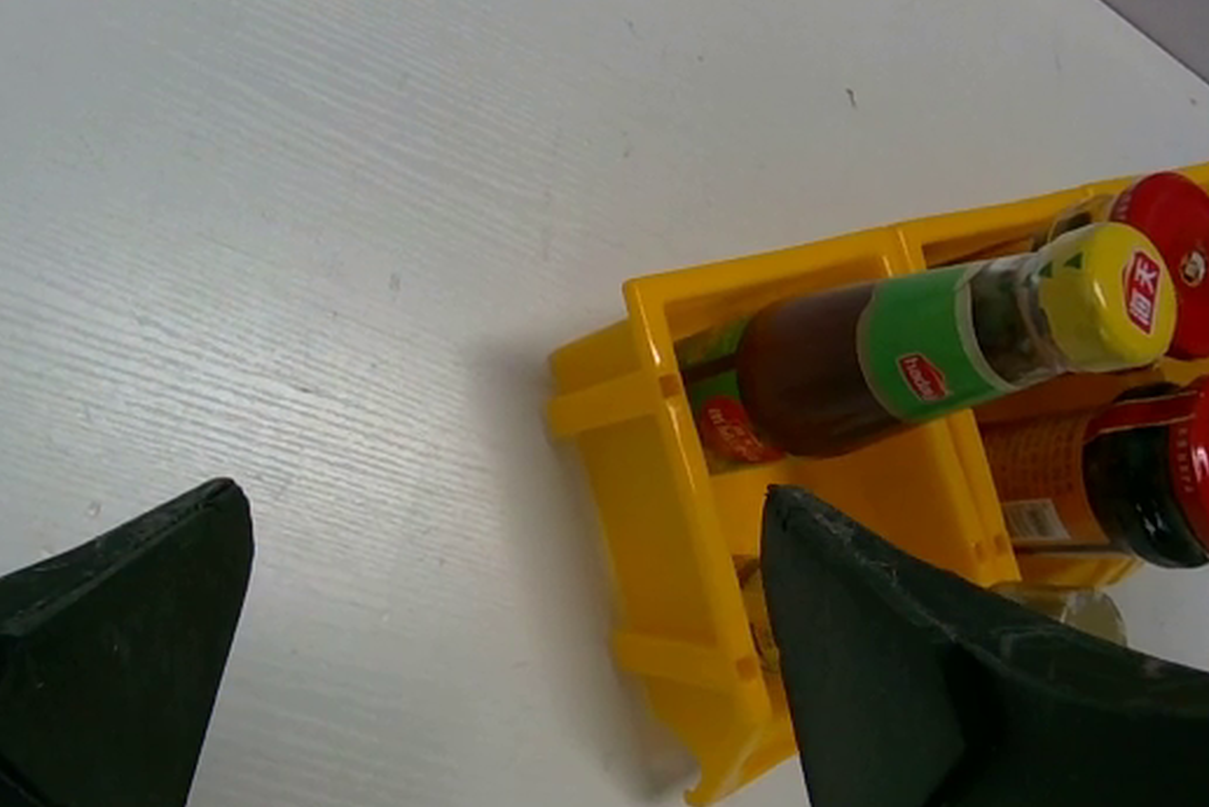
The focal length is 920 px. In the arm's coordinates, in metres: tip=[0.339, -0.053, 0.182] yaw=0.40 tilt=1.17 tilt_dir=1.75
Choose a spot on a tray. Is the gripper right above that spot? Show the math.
Tray: at (658, 532)
Spot straight below the gripper: (279, 559)
Offset right in the image ≈ 0.114 m
Offset up in the image ≈ 0.010 m
Image right, in the arm's axes = (cos(yaw), sin(yaw)) = (cos(0.40), sin(0.40)) = (0.921, 0.389)
Image up, in the arm's axes = (-sin(yaw), cos(yaw)) = (-0.389, 0.921)
Move = offset right * image right + offset up * image up = 0.114 * (0.921, 0.389) + 0.010 * (-0.389, 0.921) = (0.101, 0.054) m
New position = tip + move = (0.339, -0.053) + (0.101, 0.054) = (0.440, 0.001) m
Distance to move = sqrt(0.101^2 + 0.054^2) = 0.115 m
Lined up (within 0.02 m)? 0.115 >= 0.02, so no
